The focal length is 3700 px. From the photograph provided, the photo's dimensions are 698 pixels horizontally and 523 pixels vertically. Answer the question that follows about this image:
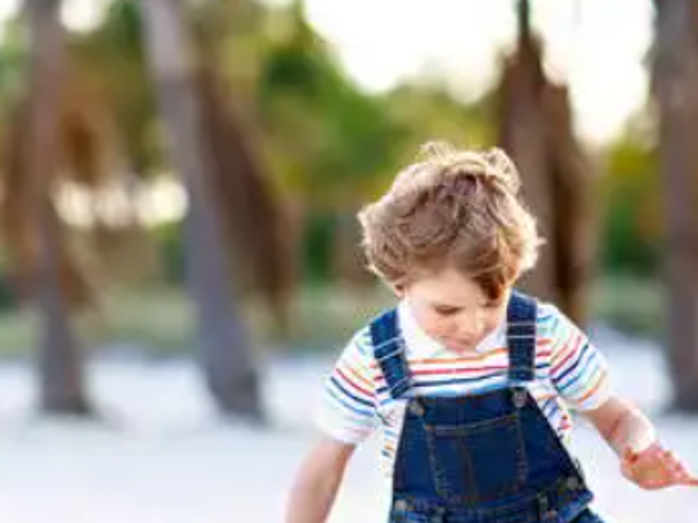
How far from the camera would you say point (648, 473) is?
571 centimetres

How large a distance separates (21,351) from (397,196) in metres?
68.0

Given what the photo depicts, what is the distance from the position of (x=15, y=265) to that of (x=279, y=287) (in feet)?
22.4

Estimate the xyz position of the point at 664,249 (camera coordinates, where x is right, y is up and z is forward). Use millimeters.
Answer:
(2449, 95, 28750)

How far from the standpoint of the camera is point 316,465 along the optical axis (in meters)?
5.86

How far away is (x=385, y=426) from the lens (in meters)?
5.94

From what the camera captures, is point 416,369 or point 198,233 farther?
point 198,233

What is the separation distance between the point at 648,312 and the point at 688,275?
4872 cm

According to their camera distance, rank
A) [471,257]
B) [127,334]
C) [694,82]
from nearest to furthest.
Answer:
[471,257]
[694,82]
[127,334]

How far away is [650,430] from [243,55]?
47.8m

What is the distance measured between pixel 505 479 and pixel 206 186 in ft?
75.9

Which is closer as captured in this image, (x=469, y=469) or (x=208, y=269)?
(x=469, y=469)

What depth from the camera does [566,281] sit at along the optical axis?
2697cm

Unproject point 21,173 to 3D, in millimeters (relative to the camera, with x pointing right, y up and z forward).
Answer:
(-2793, 746, 31473)

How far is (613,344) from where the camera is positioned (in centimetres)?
7465

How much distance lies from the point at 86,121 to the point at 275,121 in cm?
3243

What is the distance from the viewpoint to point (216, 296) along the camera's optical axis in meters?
28.9

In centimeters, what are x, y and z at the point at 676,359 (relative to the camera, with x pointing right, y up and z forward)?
(251, -75, 2841)

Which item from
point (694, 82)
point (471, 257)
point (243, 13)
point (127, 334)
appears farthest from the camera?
point (127, 334)

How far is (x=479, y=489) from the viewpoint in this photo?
5814mm

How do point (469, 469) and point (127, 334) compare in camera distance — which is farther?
point (127, 334)

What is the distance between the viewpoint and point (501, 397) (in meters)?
5.80

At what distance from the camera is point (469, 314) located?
563 cm
